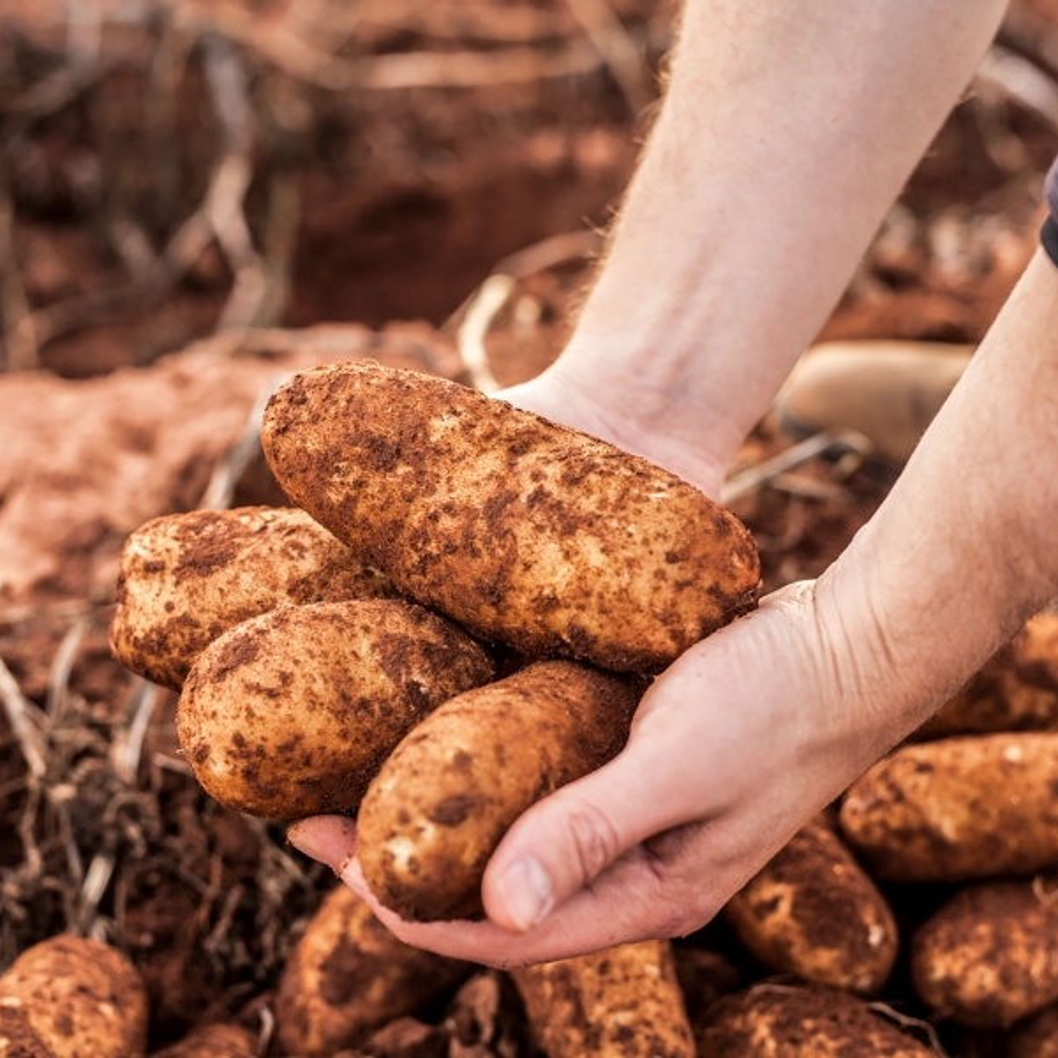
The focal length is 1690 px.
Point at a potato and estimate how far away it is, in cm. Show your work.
Position in the image: (508, 515)
Opposite edges: (265, 413), (737, 614)
Size in pixels = √((737 − 265)² + (614 − 413)²) = 513 px
Physical size ≈ 15.0 cm
Distance = focal length × physical size ÷ size in pixels = 1690 × 15.0 ÷ 513 = 49.4 cm
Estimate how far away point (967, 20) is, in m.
0.566
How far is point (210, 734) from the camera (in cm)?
47.5
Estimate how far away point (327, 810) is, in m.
0.497
